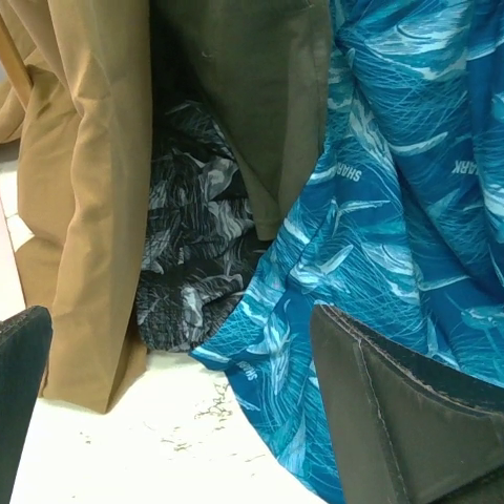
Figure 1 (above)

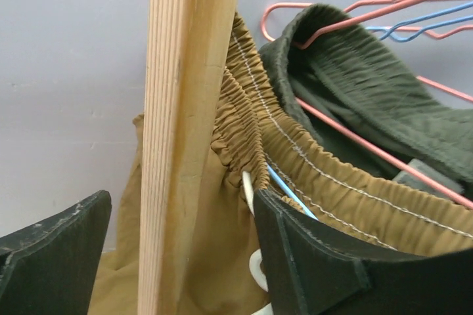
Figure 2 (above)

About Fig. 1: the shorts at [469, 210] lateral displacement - 195 mm to the right
